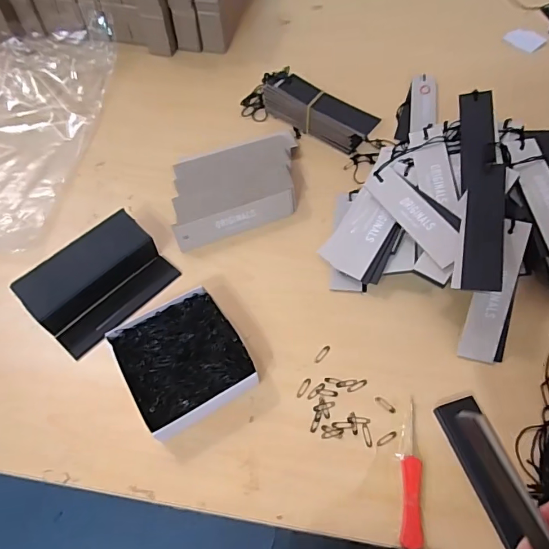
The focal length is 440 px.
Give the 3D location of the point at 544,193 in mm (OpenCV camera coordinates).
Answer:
(243, -72, 387)

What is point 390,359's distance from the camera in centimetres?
38.2

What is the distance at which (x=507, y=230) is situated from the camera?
0.370 metres

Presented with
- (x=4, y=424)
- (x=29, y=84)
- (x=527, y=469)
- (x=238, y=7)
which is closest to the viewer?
(x=527, y=469)

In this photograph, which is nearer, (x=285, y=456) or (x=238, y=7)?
(x=285, y=456)

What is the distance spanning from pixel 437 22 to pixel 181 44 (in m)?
0.377

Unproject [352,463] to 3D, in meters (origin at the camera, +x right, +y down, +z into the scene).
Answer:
(0.063, 0.153, 0.336)

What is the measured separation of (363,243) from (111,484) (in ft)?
1.004

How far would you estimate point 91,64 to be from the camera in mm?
616

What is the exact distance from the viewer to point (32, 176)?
0.530 meters

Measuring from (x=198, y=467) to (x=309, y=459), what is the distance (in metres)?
0.090

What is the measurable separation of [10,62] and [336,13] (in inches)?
18.25

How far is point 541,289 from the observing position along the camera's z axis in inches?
16.13

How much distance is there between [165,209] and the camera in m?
0.493

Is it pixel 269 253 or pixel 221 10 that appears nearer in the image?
pixel 269 253

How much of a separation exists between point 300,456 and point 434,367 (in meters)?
0.140

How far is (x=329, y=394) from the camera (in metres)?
0.368

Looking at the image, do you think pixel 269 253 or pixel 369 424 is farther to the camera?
pixel 269 253

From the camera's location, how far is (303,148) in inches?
20.98

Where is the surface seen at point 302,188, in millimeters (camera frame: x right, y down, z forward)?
(33, -95, 501)

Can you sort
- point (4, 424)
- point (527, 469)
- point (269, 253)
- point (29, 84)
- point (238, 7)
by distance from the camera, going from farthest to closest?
point (238, 7)
point (29, 84)
point (269, 253)
point (4, 424)
point (527, 469)

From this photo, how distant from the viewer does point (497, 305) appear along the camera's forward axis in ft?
1.221

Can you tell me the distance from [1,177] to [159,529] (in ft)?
2.616
